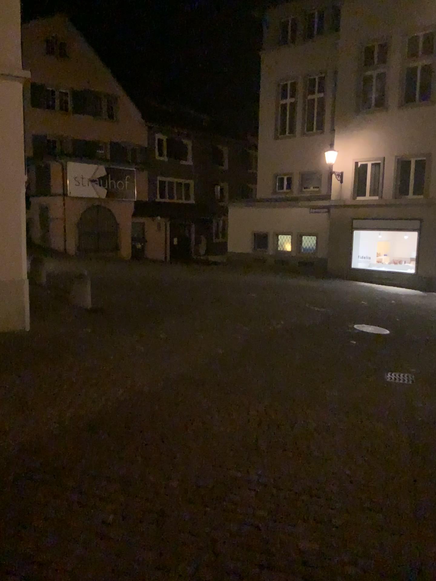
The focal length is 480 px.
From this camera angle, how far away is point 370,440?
4172 mm

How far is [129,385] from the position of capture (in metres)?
4.98

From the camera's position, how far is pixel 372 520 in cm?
291

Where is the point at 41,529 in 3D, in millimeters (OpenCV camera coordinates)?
(-923, 1283, 2533)

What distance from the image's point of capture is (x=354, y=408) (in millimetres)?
4934

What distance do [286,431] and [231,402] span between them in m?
0.76

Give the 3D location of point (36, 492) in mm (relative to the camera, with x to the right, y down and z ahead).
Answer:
(-1080, 1245, 2887)

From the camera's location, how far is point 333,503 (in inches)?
121

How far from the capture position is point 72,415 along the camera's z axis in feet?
13.6

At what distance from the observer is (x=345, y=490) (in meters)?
3.25

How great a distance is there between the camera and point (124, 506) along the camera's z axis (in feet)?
9.23

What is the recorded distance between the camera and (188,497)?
299 centimetres

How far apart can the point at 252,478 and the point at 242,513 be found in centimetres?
45

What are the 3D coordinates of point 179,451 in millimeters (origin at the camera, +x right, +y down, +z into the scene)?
(-283, 1258, 3629)
